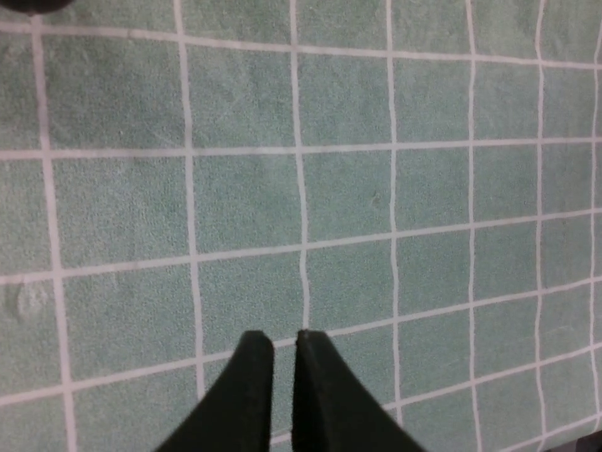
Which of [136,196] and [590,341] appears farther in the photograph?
[590,341]

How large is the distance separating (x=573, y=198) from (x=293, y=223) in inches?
6.88

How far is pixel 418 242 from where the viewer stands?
0.263 m

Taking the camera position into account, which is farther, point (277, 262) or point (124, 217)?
point (277, 262)

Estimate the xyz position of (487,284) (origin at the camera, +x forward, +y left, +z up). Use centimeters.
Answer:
(28.7, -9.3, -2.9)

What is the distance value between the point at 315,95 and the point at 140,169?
7.8cm

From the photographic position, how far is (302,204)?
23.1 cm

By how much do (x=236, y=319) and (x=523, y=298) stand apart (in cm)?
16.3

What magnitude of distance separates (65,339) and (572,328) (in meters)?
0.268

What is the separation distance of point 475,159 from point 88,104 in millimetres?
180

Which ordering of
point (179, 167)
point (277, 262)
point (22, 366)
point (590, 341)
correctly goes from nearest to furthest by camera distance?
point (22, 366), point (179, 167), point (277, 262), point (590, 341)

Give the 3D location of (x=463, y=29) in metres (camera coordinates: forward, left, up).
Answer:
(0.269, -0.075, 0.091)

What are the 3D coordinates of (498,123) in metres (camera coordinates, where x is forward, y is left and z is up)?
(0.284, -0.097, 0.050)

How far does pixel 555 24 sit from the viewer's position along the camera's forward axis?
300 mm

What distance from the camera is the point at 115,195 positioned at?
19.3 cm

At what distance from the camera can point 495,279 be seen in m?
0.290

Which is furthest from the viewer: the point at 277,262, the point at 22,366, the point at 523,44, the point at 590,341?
the point at 590,341

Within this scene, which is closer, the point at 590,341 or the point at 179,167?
the point at 179,167

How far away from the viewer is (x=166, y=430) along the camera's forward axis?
0.681 feet

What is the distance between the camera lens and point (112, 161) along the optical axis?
19.2cm

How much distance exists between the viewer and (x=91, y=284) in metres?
0.190

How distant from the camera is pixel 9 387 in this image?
0.179 metres

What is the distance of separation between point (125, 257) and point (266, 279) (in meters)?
0.057
